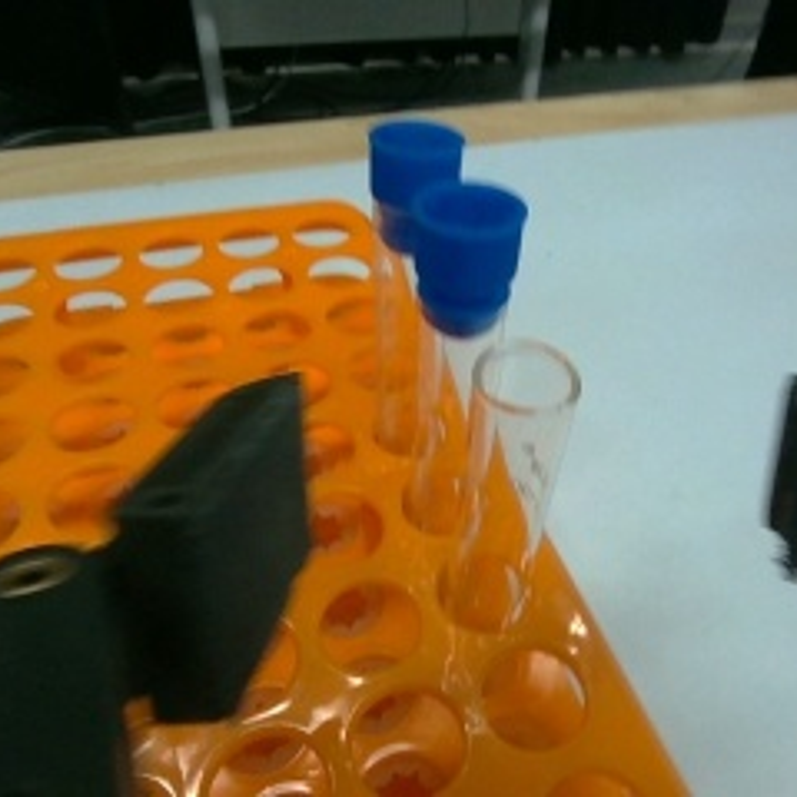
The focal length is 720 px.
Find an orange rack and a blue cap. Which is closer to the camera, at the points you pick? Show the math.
Orange rack: at (94, 323), depth ~ 19.1 cm
Blue cap: at (466, 214), depth ~ 10.8 cm
Comparison: 10.8 < 19.1
Closer to the camera: blue cap
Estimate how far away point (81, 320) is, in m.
0.19
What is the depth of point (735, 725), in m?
0.17
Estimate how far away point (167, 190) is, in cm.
33.4
